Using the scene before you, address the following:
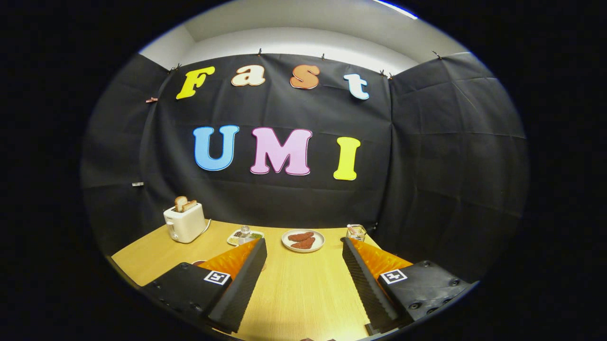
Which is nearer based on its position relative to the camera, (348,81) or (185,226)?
(185,226)

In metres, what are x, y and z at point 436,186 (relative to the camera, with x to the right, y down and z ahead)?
(0.706, 0.061, 0.630)

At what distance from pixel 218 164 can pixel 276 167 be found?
1.163ft

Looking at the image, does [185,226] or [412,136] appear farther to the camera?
[412,136]

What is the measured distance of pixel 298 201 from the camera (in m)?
0.895

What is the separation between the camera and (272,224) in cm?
88.7

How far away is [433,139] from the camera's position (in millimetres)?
650

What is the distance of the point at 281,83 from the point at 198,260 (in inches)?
45.13

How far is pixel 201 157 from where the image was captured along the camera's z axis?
2.568 ft

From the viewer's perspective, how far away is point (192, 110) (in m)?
0.730

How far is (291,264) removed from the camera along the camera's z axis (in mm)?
472

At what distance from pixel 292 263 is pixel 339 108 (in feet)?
3.198

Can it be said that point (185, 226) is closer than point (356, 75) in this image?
Yes

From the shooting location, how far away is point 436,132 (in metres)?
0.623

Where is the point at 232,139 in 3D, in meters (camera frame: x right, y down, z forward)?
(-0.434, -0.244, 0.802)

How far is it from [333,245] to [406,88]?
1.245 meters

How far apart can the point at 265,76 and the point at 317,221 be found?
3.689 ft

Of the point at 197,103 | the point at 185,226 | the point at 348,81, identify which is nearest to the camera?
the point at 185,226

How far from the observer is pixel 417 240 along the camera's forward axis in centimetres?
67.7

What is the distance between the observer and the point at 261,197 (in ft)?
2.828

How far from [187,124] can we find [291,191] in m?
0.872

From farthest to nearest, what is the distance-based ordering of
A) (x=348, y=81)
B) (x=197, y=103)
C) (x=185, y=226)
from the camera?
(x=348, y=81) > (x=197, y=103) > (x=185, y=226)

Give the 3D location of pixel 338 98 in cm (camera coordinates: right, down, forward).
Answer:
(20.0, -57.6, 86.8)
